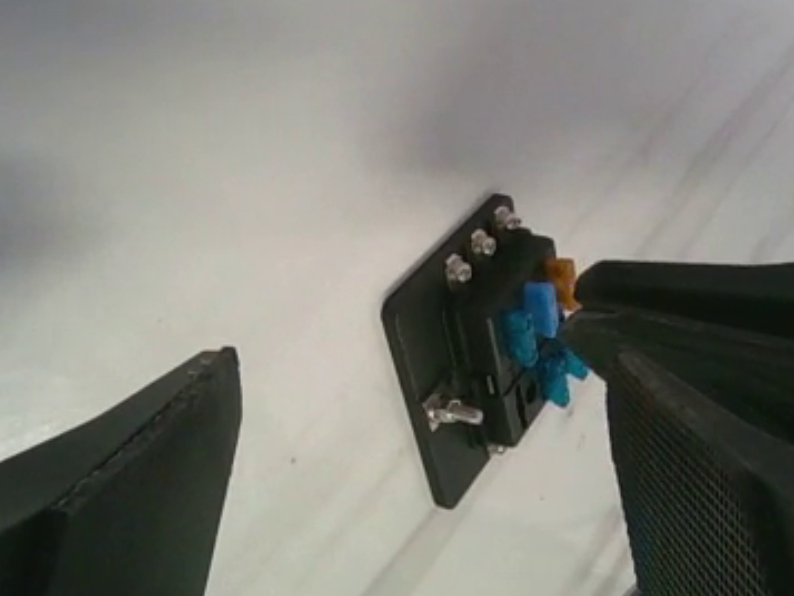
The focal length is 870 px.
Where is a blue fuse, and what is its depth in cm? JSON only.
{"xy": [519, 334], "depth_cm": 27.0}
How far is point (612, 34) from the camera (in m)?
0.350
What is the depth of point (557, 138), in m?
0.324
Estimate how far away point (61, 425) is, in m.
0.173
